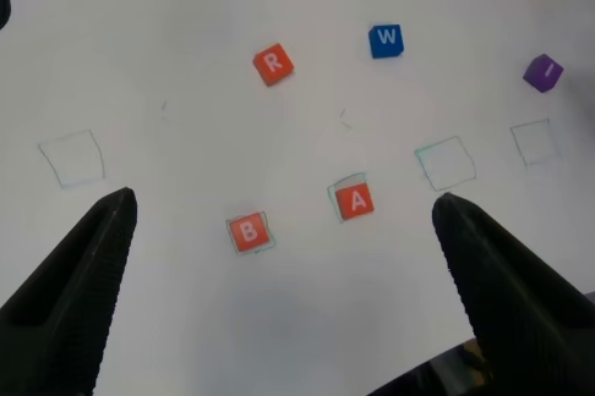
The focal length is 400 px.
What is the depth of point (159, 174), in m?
0.383
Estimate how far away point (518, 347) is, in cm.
8.3
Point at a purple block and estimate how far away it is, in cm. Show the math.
Pixel: (545, 71)
Edge pixels: (530, 63), (556, 83)
Size in the image = √((556 - 530)² + (83 - 63)²) = 33 px
Real size ≈ 3.5 cm
Depth = focal length × real size / size in the image = 400 × 3.5 / 33 = 42.4 cm
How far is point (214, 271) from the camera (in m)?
0.383
